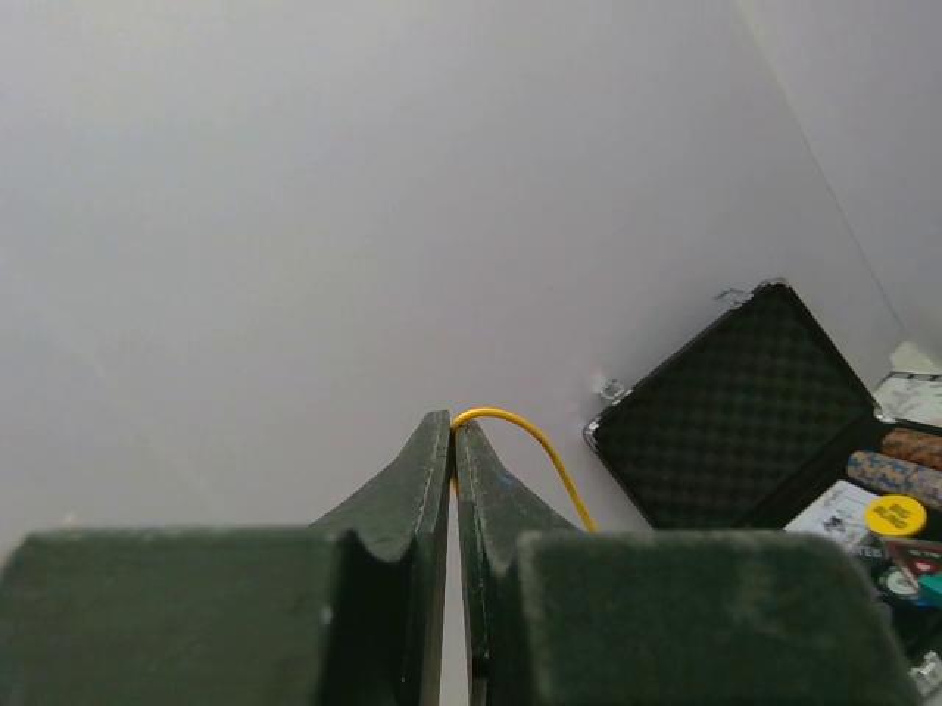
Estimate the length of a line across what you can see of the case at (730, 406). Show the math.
True size ≈ 22.2 cm
Edge pixels: (680, 352), (815, 498)
Size in pixels = sqrt((815 - 680)^2 + (498 - 352)^2) = 199 px
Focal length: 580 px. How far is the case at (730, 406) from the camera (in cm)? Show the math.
Depth = focal length * true size / size in pixels = 580 * 22.2 / 199 = 64.7 cm
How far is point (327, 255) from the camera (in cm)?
58.6
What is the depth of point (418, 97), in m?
0.599
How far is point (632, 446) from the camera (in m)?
0.646
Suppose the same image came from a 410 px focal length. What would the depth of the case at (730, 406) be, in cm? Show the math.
Depth = focal length * true size / size in pixels = 410 * 22.2 / 199 = 45.7 cm
